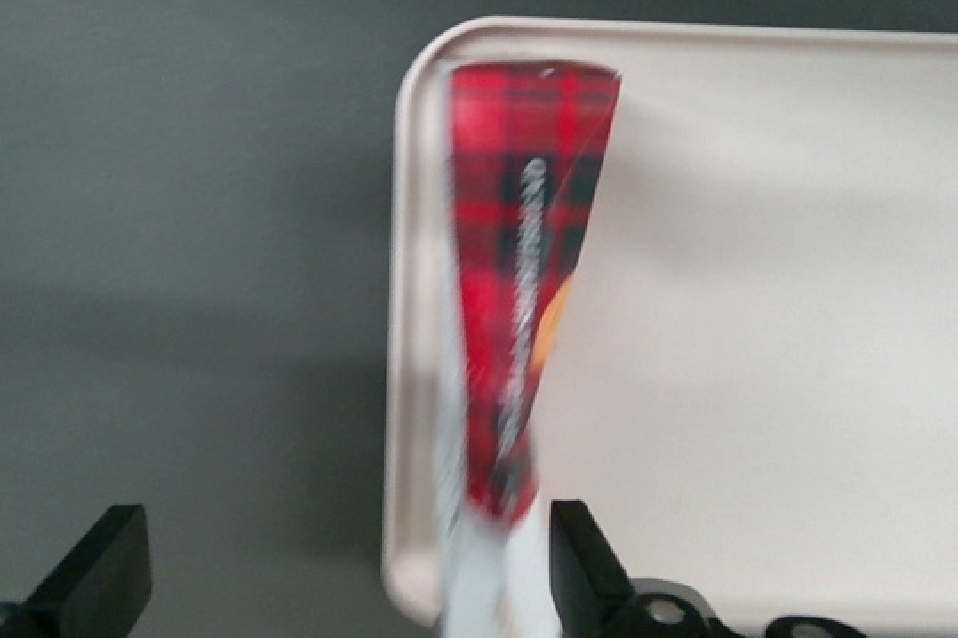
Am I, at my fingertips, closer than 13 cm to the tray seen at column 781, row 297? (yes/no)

no

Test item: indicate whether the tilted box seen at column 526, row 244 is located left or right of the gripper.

right

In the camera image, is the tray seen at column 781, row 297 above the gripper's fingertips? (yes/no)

yes

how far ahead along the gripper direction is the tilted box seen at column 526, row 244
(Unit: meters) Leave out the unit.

0.015

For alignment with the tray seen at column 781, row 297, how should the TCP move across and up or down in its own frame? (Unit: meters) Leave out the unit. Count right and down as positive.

[0.174, -0.028]

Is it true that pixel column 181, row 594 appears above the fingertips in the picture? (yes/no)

no

